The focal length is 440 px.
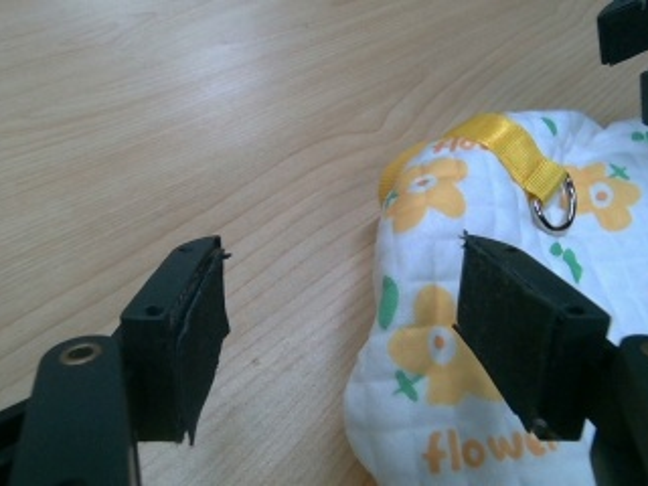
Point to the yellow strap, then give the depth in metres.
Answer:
(517,152), 0.147 metres

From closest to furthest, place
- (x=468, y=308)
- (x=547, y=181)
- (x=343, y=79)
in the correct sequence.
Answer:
(x=468, y=308)
(x=547, y=181)
(x=343, y=79)

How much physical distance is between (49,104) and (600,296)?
0.25 m

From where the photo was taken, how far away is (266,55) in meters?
0.26

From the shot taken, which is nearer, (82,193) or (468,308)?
(468,308)

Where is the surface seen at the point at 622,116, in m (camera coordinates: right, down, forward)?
(0.178, -0.076, 0.271)

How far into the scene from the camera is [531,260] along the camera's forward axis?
0.09m

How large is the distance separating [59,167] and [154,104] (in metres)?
0.06

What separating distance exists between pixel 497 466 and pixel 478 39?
28.1cm

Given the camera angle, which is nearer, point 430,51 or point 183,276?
point 183,276

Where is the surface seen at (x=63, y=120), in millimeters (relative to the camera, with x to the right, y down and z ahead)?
(-128, -60, 207)

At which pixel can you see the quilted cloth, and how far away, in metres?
[626,268], 0.148 metres

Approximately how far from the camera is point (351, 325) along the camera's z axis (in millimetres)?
169

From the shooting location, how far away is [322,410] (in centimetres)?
14.9

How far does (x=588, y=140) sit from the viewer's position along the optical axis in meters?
0.18

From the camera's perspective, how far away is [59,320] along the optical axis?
0.500 feet

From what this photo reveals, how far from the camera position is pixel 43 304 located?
0.508ft

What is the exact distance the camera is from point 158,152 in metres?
0.20

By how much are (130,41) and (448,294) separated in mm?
236
